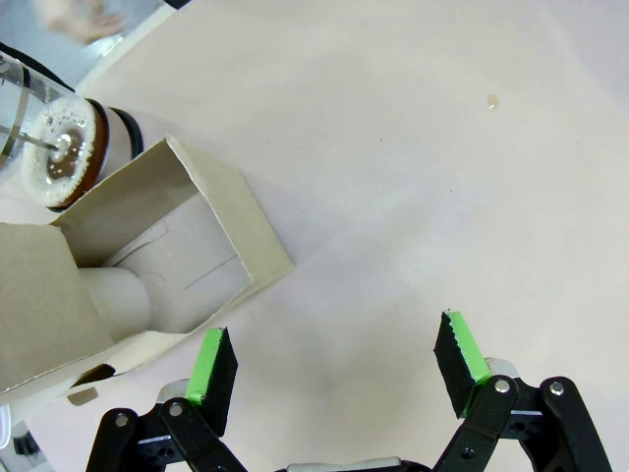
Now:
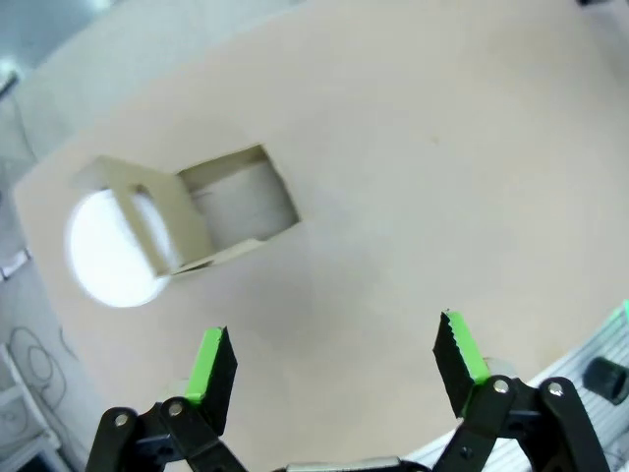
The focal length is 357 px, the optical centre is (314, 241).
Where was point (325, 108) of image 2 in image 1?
[300, 82]
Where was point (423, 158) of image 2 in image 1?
[472, 132]
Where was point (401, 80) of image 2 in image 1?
[411, 21]
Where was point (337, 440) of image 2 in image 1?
out of view
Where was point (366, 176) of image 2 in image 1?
[383, 177]
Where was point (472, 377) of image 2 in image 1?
on the gripper
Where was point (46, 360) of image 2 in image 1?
hidden
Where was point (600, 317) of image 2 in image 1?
out of view
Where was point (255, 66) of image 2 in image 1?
[193, 50]
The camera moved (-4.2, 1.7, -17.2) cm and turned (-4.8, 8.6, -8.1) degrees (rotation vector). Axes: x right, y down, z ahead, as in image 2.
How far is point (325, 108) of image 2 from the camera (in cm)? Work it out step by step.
Same point in image 1: (300, 82)
Lens distortion: too large to triangulate
Depth by eye ~ 40.9 cm
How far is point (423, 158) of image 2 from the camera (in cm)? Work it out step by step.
Same point in image 1: (472, 132)
Lens distortion: too large to triangulate
Depth by eye ~ 41.0 cm
